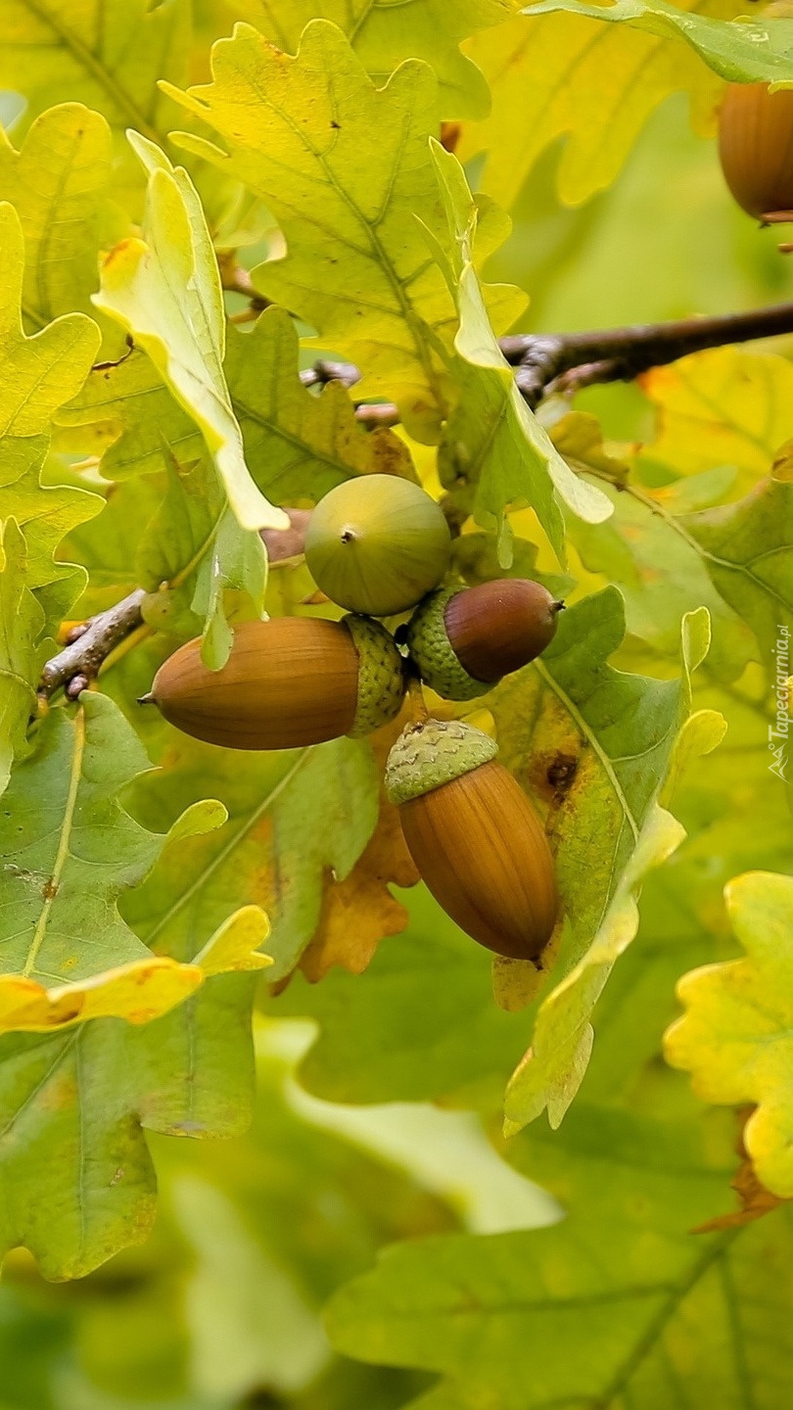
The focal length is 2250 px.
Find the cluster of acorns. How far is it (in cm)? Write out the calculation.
Location: (368, 691)
Edge pixels: (305, 543), (542, 949)
Size in pixels = sqrt((542 - 305)^2 + (949 - 543)^2) = 470 px
Real size ≈ 5.9 cm
Distance from the camera = focal length * real size / size in pixels = 2250 * 5.9 / 470 = 28.2 cm
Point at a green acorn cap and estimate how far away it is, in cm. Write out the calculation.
Location: (376, 675)
Edge pixels: (370, 618), (378, 728)
Size in pixels = sqrt((378 - 370)^2 + (728 - 618)^2) = 110 px
Real size ≈ 1.4 cm
Distance from the camera = focal length * real size / size in pixels = 2250 * 1.4 / 110 = 28.6 cm
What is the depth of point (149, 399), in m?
0.310
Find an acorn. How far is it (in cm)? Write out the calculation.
Location: (284, 684)
Edge pixels: (143, 701), (402, 670)
Size in pixels = sqrt((402 - 143)^2 + (701 - 670)^2) = 261 px
Real size ≈ 3.3 cm
Distance from the camera = focal length * real size / size in pixels = 2250 * 3.3 / 261 = 28.4 cm
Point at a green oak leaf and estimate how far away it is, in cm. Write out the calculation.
Location: (587, 800)
Edge pixels: (553, 1125), (617, 592)
Size in pixels = sqrt((617 - 553)^2 + (1125 - 592)^2) = 537 px
Real size ≈ 6.8 cm
Distance from the camera = focal length * real size / size in pixels = 2250 * 6.8 / 537 = 28.5 cm
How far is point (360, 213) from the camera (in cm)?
29.7
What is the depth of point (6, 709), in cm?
28.3
